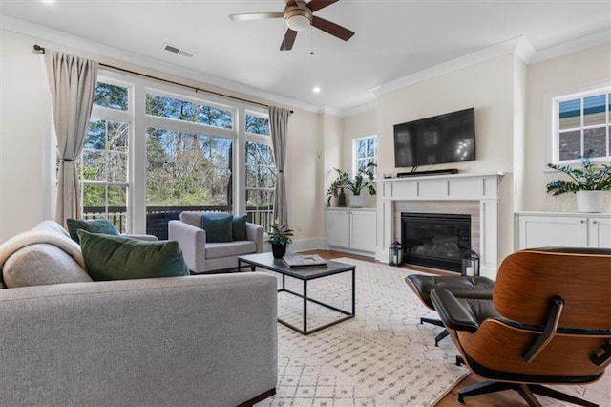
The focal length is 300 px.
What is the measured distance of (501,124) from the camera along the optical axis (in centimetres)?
388

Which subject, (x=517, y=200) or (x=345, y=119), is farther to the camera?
(x=345, y=119)

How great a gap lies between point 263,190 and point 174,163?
1.64m

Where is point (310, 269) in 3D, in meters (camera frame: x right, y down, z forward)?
(0.04, 0.55, 2.48)

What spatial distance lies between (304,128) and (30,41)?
13.5ft

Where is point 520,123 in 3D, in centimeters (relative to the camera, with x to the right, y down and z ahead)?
(280, -104, 393)

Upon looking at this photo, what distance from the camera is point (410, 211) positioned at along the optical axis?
4797mm

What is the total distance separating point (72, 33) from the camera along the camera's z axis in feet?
11.6

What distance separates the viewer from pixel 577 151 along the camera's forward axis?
3.78 m

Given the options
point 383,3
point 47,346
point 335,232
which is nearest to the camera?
point 47,346

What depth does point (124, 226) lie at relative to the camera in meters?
4.11

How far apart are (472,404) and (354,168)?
17.2ft

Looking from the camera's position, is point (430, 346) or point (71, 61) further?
point (71, 61)

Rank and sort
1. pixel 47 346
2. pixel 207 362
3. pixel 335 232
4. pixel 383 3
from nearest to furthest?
pixel 47 346, pixel 207 362, pixel 383 3, pixel 335 232

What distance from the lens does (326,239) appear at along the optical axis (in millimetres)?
6371

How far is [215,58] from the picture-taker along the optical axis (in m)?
4.17

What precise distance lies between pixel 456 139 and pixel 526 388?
348 centimetres

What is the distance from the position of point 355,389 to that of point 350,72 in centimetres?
426

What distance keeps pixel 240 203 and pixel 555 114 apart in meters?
4.69

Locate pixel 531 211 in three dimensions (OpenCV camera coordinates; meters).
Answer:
(2.96, 0.11, 3.96)

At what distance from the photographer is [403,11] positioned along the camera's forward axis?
10.3ft

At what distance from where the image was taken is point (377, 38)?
12.0 ft

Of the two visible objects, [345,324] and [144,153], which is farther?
[144,153]
